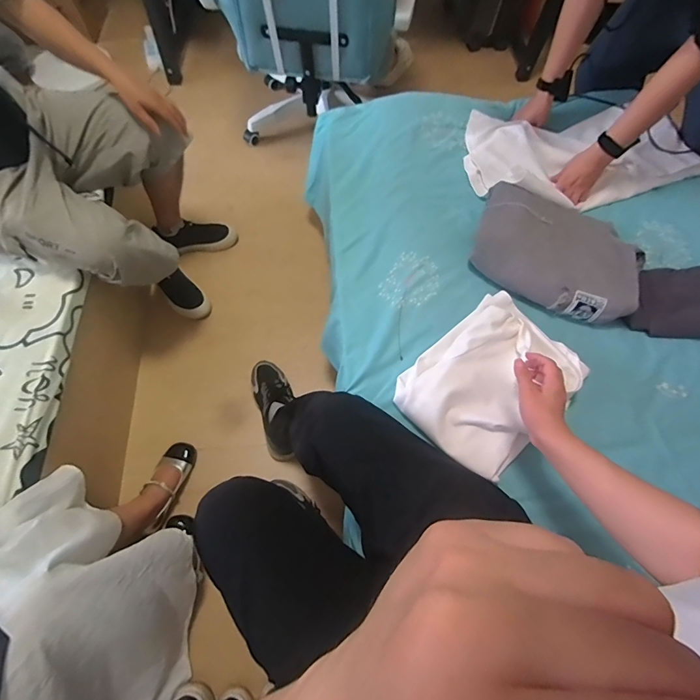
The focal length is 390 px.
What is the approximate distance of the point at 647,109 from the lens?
0.88 meters

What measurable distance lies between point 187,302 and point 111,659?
0.94m

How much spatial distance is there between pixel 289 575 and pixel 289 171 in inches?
61.59

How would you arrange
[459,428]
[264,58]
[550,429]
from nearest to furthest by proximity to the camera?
[550,429] → [459,428] → [264,58]

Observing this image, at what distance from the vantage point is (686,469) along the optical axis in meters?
0.74

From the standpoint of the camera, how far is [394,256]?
0.90 m

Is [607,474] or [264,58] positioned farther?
[264,58]

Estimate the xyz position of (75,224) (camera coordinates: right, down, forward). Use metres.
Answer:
(-0.565, -0.259, 0.795)

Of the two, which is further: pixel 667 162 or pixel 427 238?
pixel 667 162

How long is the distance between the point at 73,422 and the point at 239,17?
4.255ft

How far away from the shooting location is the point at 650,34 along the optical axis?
109.1 cm

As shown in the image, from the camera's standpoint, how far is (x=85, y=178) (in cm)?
97.4

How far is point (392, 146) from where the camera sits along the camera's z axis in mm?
1042

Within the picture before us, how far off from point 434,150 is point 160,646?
1.34m

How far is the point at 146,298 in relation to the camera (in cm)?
123.7

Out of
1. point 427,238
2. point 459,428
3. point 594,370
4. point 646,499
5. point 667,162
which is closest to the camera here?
point 646,499

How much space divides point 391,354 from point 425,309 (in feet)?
0.43

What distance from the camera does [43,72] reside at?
1857 mm

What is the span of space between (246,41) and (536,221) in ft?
3.68

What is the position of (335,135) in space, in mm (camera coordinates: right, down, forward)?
(-42, -621, 1115)

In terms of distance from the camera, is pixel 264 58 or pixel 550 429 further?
pixel 264 58

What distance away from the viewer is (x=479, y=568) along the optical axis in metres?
0.10

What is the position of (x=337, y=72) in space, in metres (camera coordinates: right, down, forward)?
(-0.044, -0.965, 1.340)
